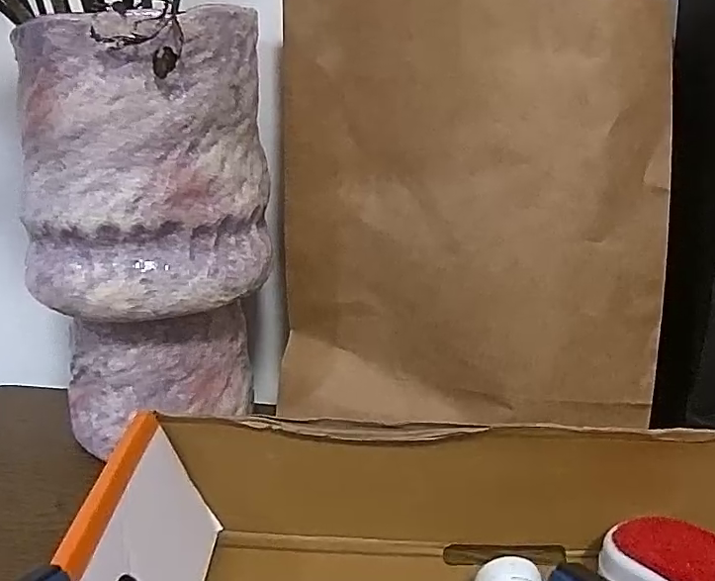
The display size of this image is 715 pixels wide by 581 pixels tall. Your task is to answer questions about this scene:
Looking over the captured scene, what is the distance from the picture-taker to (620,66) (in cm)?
34.3

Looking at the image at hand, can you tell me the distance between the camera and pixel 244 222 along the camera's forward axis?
361 millimetres

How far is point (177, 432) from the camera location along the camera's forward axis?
0.306 m

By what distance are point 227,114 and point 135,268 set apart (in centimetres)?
8.4

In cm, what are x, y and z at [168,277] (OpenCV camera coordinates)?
(-8.7, -0.7, 33.6)

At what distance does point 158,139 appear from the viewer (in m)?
0.317

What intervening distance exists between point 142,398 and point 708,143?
0.314 metres

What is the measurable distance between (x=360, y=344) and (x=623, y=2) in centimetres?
23.1

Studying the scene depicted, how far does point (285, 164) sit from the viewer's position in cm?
40.0

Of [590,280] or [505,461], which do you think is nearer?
[505,461]

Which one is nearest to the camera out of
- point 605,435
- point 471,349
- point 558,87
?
point 605,435

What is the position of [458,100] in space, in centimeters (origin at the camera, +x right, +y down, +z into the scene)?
(5.1, -9.6, 36.0)

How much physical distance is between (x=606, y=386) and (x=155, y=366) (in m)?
0.234

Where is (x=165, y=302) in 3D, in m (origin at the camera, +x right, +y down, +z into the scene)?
(-0.089, 0.005, 0.337)

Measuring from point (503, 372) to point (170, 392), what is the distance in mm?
173

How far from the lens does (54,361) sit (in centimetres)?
49.6

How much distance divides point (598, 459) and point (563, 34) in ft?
0.670

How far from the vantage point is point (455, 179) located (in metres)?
0.366

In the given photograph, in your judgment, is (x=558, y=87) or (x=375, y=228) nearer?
(x=558, y=87)

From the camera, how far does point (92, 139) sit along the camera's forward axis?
312 millimetres

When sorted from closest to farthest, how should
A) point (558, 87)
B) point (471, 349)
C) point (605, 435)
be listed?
point (605, 435)
point (558, 87)
point (471, 349)

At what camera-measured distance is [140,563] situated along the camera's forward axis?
0.247 meters
